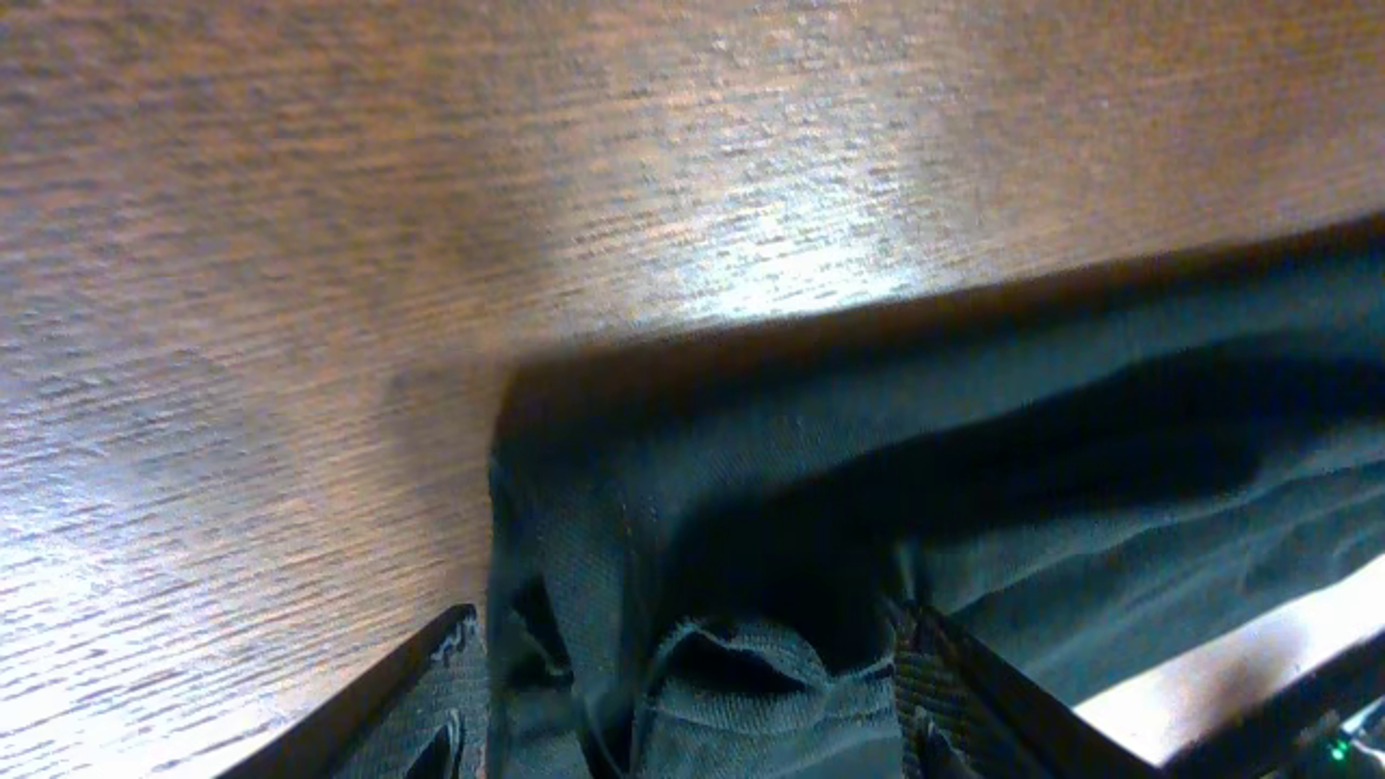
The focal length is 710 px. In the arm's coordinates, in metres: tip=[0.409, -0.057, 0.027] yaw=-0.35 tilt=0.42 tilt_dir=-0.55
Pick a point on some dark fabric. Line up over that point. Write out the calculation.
Dark fabric: at (1109, 461)
Going straight down, the gripper lands at: (625, 517)
Offset right in the image ≈ 0.120 m
Offset up in the image ≈ -0.022 m (measured parallel to the ground, though from here the point appears above the landing spot)
Image right, in the arm's axes = (cos(yaw), sin(yaw)) = (cos(-0.35), sin(-0.35)) = (0.939, -0.343)
Image up, in the arm's axes = (-sin(yaw), cos(yaw)) = (0.343, 0.939)
Move = offset right * image right + offset up * image up = 0.120 * (0.939, -0.343) + (-0.022) * (0.343, 0.939) = (0.105, -0.062) m
New position = tip + move = (0.409, -0.057) + (0.105, -0.062) = (0.514, -0.119) m
Distance to move = sqrt(0.105^2 + (-0.062)^2) = 0.122 m
Lined up already (within 0.02 m)? 0.122 >= 0.02, so no
